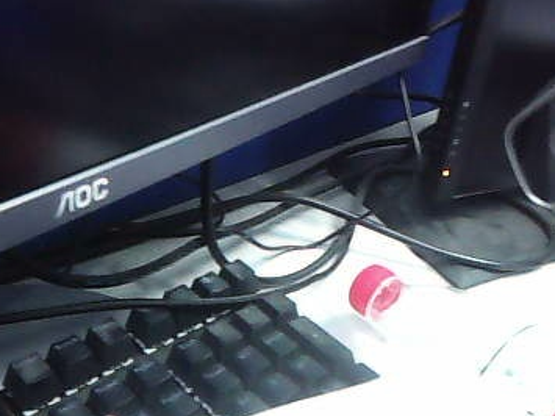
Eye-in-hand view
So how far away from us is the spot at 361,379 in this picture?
about 323 mm
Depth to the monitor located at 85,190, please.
about 249 mm
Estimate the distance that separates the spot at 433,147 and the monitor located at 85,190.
about 321 mm
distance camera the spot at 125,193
about 268 mm
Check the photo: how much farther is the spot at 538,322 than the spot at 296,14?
about 134 mm
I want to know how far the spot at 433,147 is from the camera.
about 514 mm
